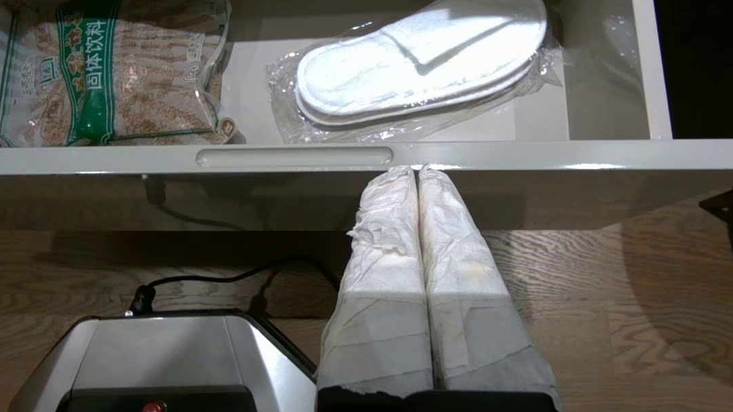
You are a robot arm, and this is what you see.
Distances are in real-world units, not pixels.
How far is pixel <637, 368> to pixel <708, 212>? Approximately 322 mm.
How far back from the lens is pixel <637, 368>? Approximately 760 mm.
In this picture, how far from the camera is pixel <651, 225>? Approximately 806 mm.
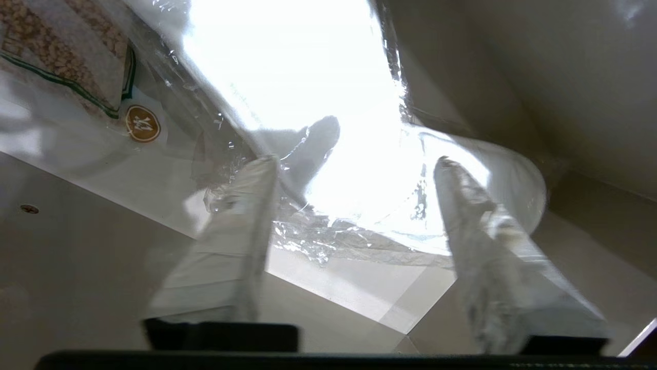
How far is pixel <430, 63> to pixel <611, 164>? Approximately 189 mm.
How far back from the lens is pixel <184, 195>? Approximately 239 mm.
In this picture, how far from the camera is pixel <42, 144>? Approximately 197 mm.
